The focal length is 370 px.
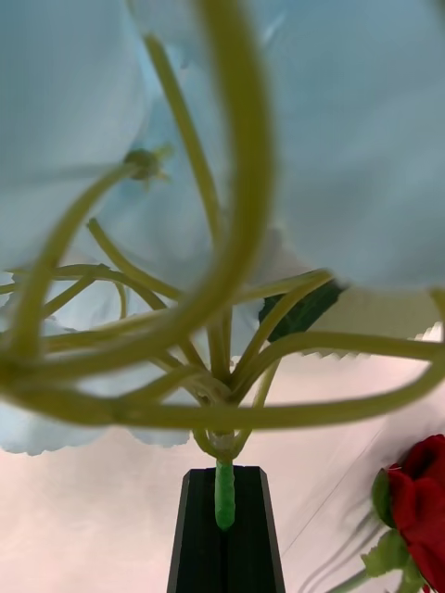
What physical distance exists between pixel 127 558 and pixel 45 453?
0.208 ft

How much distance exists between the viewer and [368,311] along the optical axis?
15.8cm

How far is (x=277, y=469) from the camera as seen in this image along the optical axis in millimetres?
162

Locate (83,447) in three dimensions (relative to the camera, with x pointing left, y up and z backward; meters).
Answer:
(0.044, -0.050, -0.119)

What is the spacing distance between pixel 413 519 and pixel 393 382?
6.9cm

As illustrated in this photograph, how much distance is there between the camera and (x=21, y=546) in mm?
121

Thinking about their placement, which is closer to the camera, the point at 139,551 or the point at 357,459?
the point at 139,551

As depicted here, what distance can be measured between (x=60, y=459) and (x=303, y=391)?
95mm

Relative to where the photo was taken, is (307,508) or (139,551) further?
(307,508)

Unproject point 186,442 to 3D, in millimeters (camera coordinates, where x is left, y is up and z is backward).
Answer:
(12, -54, -137)

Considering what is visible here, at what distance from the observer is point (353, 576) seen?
223 millimetres

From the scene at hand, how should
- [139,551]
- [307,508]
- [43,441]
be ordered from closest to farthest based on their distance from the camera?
[43,441] < [139,551] < [307,508]

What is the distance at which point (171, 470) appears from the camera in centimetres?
13.8

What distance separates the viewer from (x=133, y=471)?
131 mm

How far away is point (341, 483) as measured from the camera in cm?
18.7

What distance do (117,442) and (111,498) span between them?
0.024 metres

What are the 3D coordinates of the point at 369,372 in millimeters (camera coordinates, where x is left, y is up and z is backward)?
(-70, -34, -168)

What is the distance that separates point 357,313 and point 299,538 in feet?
0.405

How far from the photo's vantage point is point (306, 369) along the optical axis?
0.493ft

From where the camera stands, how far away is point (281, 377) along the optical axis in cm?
14.6

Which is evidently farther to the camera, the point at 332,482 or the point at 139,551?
the point at 332,482

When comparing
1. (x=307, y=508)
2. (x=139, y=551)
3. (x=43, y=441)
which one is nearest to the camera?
(x=43, y=441)

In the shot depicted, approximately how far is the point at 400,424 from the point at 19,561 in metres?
0.180
